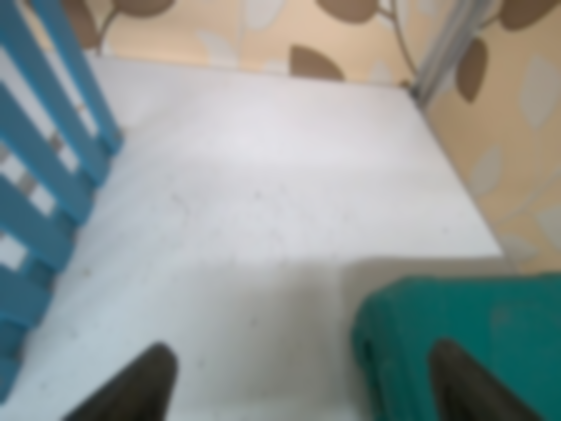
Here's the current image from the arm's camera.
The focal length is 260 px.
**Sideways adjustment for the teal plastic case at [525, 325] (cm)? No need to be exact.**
right by 15 cm

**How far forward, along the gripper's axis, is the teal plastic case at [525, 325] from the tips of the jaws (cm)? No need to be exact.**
6 cm

